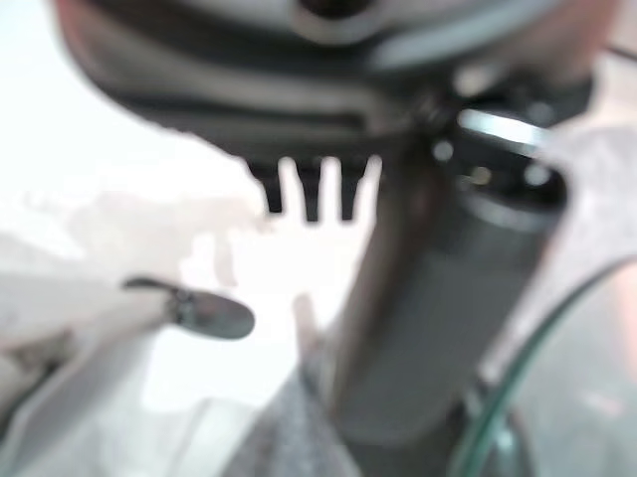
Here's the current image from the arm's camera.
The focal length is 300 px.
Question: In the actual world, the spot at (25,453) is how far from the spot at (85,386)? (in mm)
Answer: It's about 49 mm.

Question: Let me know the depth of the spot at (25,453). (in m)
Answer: Roughly 0.10 m.

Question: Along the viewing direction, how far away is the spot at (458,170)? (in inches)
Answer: I'd say 2 in.

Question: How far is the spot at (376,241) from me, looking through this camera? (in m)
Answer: That's 0.07 m.

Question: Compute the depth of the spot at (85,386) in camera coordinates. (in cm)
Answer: Close to 15 cm.

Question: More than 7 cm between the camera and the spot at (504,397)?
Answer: Yes

